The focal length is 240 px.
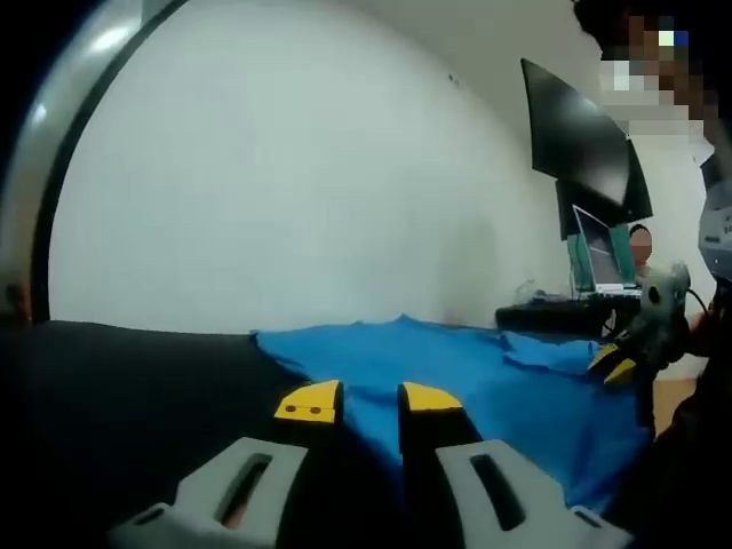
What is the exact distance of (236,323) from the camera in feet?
1.74

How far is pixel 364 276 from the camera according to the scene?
2.537ft

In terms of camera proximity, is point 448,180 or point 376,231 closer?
point 376,231

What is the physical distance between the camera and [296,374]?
0.972ft

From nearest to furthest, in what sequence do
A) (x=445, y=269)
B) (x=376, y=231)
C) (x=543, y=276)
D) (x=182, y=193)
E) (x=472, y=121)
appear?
1. (x=182, y=193)
2. (x=376, y=231)
3. (x=445, y=269)
4. (x=472, y=121)
5. (x=543, y=276)

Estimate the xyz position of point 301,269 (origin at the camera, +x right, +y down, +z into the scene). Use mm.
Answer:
(-193, -18, 647)

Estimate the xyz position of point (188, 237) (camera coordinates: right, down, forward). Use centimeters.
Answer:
(-43.7, -9.2, 45.0)

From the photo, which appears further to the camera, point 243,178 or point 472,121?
point 472,121

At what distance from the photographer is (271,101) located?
0.56 metres

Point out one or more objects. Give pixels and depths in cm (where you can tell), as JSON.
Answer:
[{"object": "dark desk", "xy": [125, 389]}, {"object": "plain white wall", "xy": [297, 170], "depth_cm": 63.3}]

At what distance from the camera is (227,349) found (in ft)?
1.25

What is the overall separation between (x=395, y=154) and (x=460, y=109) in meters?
0.83

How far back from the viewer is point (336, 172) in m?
0.71

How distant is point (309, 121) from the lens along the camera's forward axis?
647 millimetres

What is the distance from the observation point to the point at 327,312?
0.69 metres

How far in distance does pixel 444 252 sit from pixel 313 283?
60.2cm

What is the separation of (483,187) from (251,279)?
127.7 cm

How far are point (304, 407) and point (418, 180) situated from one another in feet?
3.24
